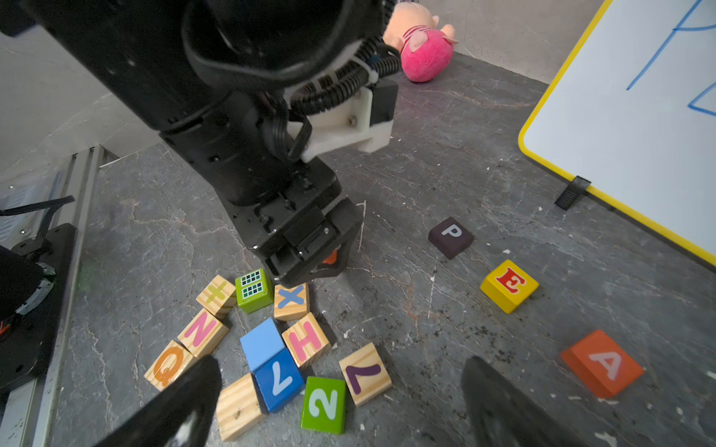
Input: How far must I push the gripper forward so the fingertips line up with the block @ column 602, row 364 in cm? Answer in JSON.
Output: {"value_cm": 5.1}
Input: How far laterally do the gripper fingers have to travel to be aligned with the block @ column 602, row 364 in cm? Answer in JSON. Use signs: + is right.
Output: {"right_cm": 17.4}
